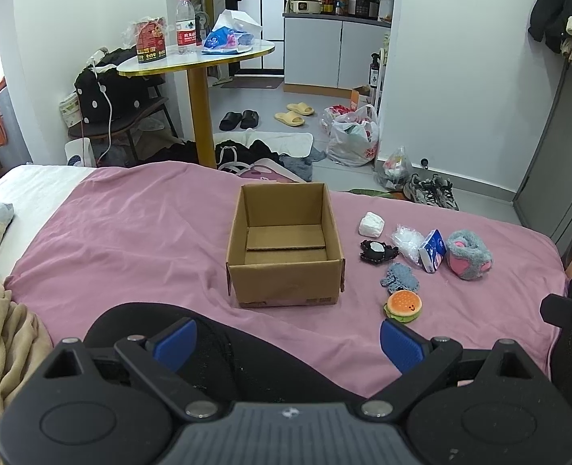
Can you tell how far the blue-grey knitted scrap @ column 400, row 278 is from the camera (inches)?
About 18 inches.
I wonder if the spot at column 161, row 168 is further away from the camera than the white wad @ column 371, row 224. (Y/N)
Y
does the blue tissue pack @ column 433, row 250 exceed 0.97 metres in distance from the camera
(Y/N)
N
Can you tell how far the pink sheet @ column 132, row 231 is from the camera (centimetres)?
Approximately 57 centimetres.
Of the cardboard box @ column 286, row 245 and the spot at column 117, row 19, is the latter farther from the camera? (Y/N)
Y
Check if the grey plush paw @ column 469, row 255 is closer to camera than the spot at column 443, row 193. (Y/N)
Y
